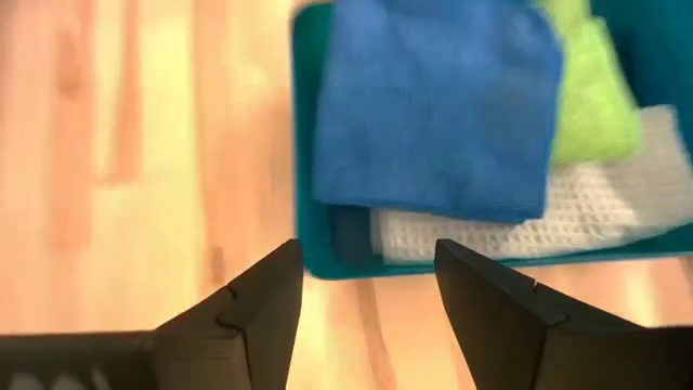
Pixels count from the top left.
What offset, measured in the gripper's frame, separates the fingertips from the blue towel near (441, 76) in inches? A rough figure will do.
2 inches right, 2 inches up and 5 inches forward
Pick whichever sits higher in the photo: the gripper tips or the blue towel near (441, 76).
the blue towel near (441, 76)
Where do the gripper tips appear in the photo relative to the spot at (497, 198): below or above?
below
